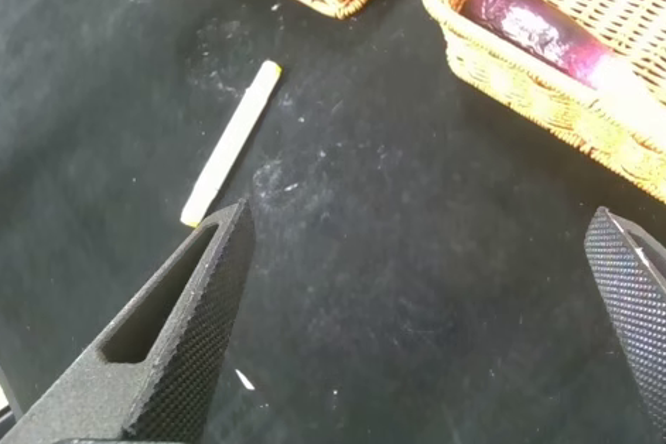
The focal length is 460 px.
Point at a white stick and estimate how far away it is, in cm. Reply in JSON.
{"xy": [252, 105], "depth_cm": 39.1}
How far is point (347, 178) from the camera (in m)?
0.347
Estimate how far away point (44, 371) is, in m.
0.415
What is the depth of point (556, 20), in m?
0.266
